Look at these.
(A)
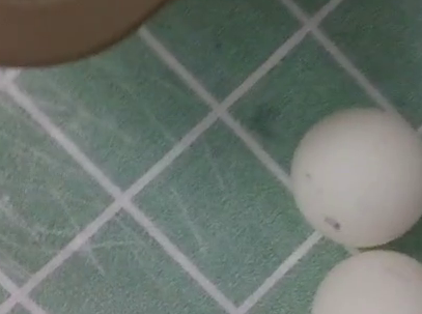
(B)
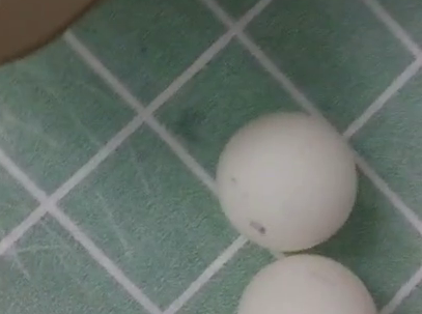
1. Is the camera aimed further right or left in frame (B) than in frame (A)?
Right.
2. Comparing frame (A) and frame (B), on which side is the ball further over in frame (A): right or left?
Right.
